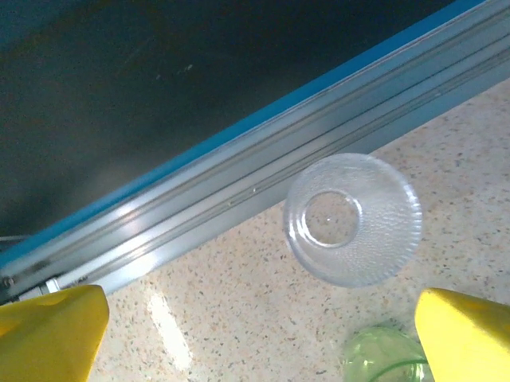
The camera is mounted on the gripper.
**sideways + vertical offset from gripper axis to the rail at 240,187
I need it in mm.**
Left: 17 millimetres / down: 45 millimetres.

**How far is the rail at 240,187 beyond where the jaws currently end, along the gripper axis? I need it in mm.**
Around 169 millimetres.

